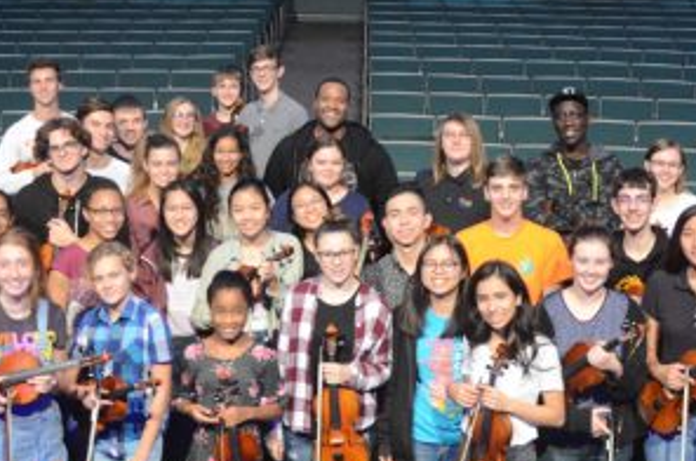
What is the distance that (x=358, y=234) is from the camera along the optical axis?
455 cm

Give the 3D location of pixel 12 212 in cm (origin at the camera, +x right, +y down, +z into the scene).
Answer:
(-126, -7, 455)

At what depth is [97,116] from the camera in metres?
5.35

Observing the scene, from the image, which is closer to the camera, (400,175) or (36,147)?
(36,147)

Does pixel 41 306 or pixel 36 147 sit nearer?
pixel 41 306

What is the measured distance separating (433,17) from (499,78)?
3.25 m

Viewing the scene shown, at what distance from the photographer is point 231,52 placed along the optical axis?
35.6 feet

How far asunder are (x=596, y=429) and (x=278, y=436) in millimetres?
968

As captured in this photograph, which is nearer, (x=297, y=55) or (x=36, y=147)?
(x=36, y=147)

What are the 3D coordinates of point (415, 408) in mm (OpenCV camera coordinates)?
(201, 528, 3658)

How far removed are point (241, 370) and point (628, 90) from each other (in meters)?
6.57

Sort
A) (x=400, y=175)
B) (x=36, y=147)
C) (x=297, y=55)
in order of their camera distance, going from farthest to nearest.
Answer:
(x=297, y=55) → (x=400, y=175) → (x=36, y=147)

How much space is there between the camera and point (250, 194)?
4096 mm

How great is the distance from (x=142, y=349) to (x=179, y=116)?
1.79 metres

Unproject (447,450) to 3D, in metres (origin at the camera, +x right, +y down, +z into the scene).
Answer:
(0.30, 0.65, 3.66)

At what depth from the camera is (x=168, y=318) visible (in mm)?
4316

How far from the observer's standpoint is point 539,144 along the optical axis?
786 centimetres

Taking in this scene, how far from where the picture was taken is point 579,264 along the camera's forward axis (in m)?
3.69

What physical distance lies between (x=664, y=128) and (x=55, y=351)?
558cm

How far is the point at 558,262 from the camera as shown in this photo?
4.25 metres

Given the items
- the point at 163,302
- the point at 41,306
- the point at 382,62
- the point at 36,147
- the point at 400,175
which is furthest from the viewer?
the point at 382,62

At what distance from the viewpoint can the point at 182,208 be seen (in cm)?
431

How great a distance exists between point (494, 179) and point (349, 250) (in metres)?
0.77
